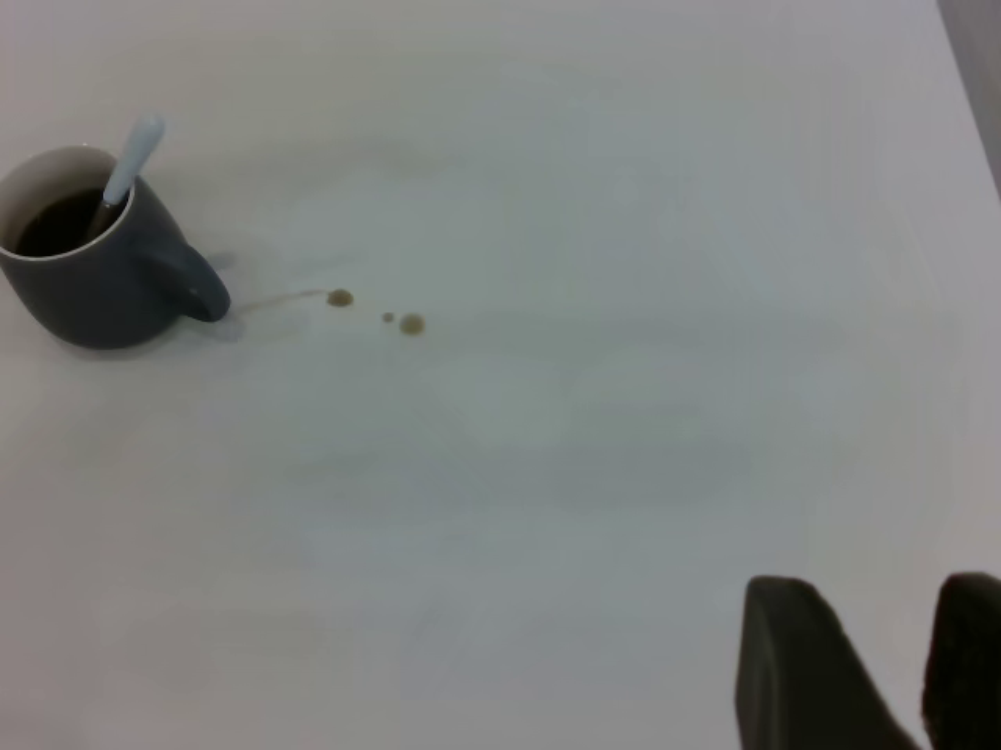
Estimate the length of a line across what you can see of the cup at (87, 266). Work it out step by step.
Real size ≈ 9.3 cm
Endpoints: (30, 311), (163, 208)
Size in the image = √((163 - 30)² + (311 - 208)²) = 168 px
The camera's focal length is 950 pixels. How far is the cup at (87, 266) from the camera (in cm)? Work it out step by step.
Depth = focal length × real size / size in the image = 950 × 9.3 / 168 = 52.6 cm
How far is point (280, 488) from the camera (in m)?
0.515
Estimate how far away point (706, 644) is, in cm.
46.9
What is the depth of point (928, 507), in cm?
50.4
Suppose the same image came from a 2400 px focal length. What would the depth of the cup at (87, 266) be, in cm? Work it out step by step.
Depth = focal length × real size / size in the image = 2400 × 9.3 / 168 = 132.9 cm
